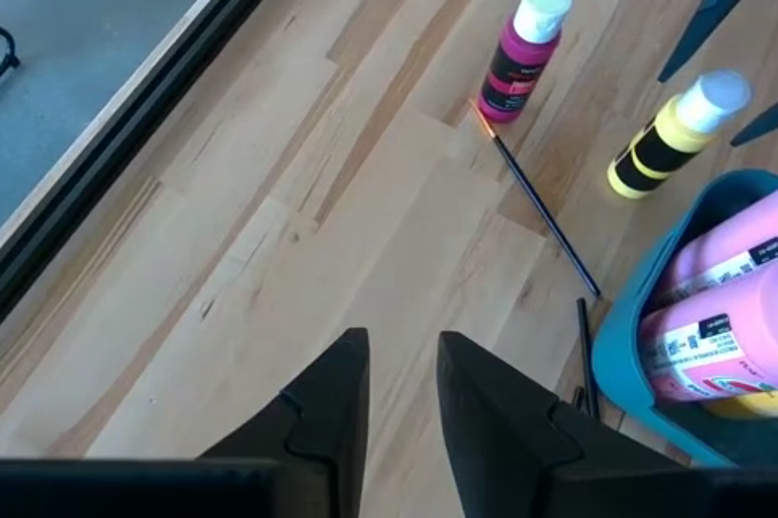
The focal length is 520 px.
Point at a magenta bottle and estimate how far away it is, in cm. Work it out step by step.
Position in the image: (528, 41)
Edge pixels: (500, 39), (546, 62)
Apparent size = √((546 - 500)² + (62 - 39)²) = 51 px
Physical size ≈ 3.1 cm
Distance = focal length × physical size / apparent size = 520 × 3.1 / 51 = 31.6 cm
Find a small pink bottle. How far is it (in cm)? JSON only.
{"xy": [769, 333], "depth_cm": 19.4}
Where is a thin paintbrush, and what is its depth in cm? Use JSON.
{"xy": [496, 139], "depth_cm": 36.8}
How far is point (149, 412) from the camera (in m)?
0.311
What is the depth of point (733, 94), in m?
0.267
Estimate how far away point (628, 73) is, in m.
0.390
